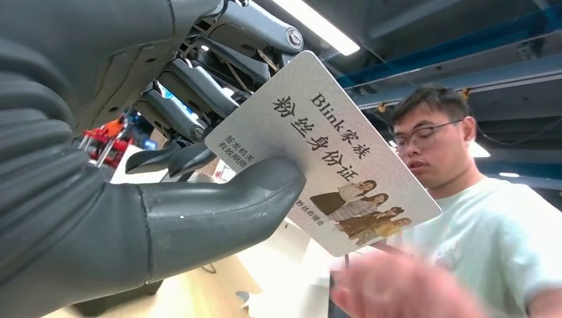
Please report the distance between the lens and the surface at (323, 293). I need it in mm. Around 426 mm
